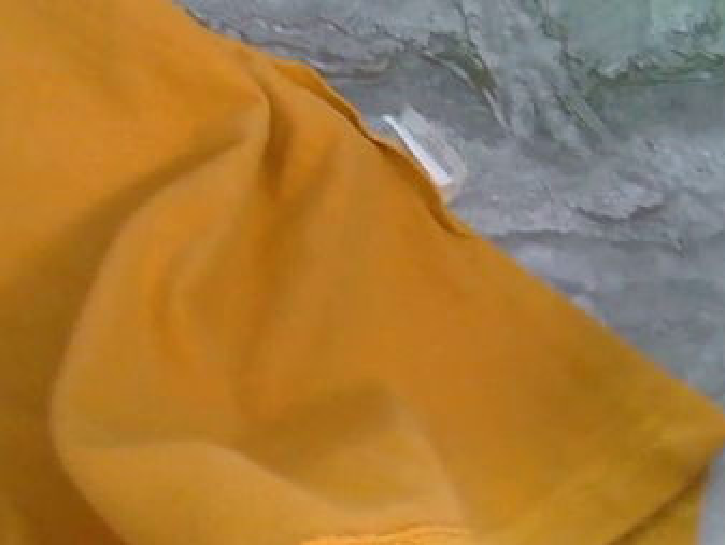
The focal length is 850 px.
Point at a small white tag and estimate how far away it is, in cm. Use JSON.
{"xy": [422, 141], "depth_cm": 29.2}
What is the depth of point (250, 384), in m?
0.225
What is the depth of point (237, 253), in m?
0.239
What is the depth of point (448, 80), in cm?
30.7
